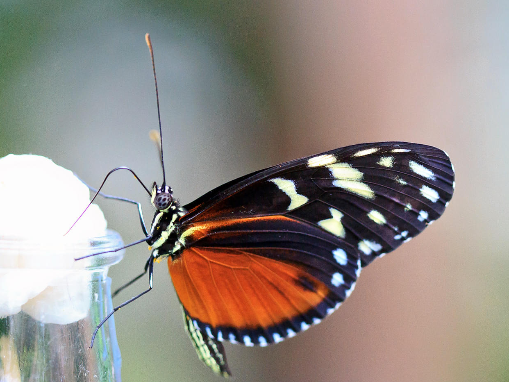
I want to know how far the orange and black butterfly at <289, 240> is from the camera. (Unit: centimetres) Use a full sentence.

Measured from the camera, the orange and black butterfly at <289, 240> is 9.2 cm away.

